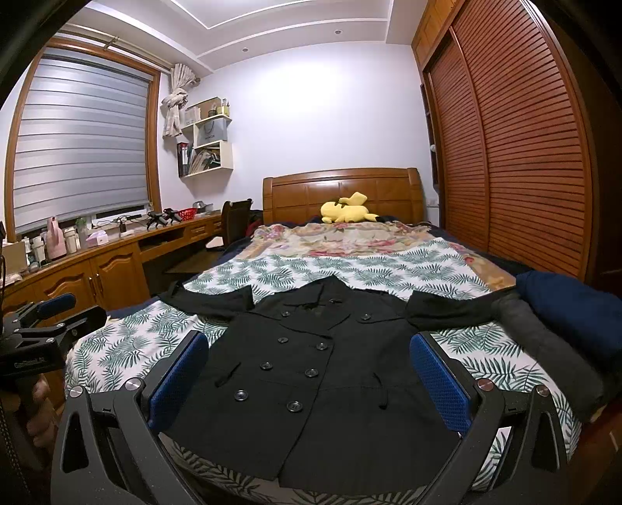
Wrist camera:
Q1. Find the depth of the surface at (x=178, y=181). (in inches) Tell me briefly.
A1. The depth of the surface at (x=178, y=181) is 82.4in.

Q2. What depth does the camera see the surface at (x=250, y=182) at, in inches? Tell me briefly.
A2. In this image, the depth of the surface at (x=250, y=182) is roughly 87.2in.

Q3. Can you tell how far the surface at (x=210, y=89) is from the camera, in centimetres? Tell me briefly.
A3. In camera coordinates, the surface at (x=210, y=89) has a depth of 205.2cm.

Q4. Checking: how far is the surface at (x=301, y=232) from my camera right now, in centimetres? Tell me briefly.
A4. Looking through the camera, the surface at (x=301, y=232) is about 170.1cm away.

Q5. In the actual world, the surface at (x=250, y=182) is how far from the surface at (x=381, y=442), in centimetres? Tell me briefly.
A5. The Euclidean distance from the surface at (x=250, y=182) to the surface at (x=381, y=442) measures 231.1cm.

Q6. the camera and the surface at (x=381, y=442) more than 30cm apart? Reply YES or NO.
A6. NO.

